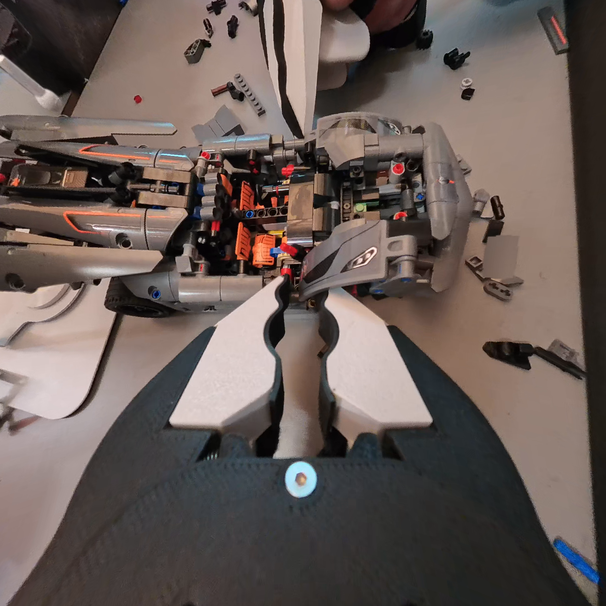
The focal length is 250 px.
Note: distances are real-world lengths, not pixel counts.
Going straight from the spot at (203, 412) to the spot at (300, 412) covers 114 millimeters.
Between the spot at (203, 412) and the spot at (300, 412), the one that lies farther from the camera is the spot at (300, 412).
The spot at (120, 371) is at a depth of 205 millimeters.
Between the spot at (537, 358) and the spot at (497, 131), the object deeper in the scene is the spot at (497, 131).
